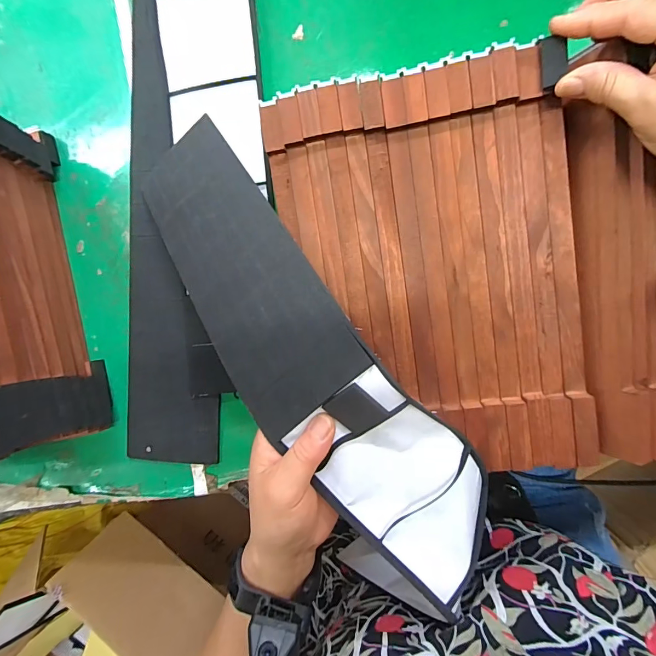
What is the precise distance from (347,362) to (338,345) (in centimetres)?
1.3

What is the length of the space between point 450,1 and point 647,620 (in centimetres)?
48.6

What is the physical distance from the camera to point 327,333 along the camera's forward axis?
24.9 centimetres

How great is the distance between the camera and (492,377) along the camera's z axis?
0.298m

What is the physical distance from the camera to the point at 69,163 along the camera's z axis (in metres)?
0.410

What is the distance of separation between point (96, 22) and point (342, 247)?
364mm

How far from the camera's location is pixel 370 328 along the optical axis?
0.306m

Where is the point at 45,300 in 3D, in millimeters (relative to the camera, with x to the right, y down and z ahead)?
(-262, -26, 358)

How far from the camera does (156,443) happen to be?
38.4cm

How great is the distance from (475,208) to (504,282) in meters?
0.059

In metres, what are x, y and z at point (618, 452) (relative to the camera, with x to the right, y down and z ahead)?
(0.215, 0.092, 0.286)

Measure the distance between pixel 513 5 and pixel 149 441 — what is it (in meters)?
0.524

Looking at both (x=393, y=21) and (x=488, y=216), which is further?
(x=393, y=21)

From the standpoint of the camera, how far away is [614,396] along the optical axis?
285 mm

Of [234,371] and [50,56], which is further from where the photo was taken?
[50,56]

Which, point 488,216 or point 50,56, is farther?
point 50,56

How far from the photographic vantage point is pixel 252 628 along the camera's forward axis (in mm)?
247

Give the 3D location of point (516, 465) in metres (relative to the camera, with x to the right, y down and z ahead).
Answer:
(0.141, 0.103, 0.290)

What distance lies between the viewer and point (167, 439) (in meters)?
0.383

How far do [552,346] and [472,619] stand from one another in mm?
199

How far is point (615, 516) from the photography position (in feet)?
2.293

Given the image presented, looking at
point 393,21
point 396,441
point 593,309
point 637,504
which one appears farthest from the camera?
point 637,504

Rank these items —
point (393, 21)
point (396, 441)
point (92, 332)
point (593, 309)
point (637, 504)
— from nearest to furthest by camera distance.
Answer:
1. point (396, 441)
2. point (593, 309)
3. point (393, 21)
4. point (92, 332)
5. point (637, 504)
